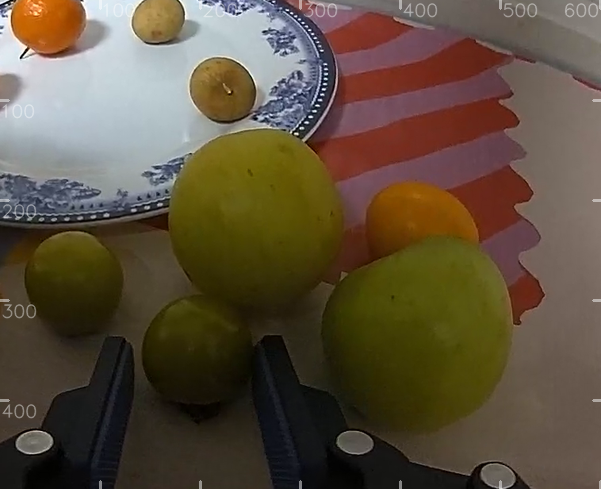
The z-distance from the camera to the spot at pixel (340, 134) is 8 inches.
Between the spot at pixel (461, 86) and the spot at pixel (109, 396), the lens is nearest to the spot at pixel (109, 396).
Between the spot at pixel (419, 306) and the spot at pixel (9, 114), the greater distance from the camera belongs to the spot at pixel (9, 114).
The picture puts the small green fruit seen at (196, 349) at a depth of 4 inches.
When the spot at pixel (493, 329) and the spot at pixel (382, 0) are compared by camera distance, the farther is the spot at pixel (382, 0).
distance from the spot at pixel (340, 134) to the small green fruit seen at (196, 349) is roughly 5 inches
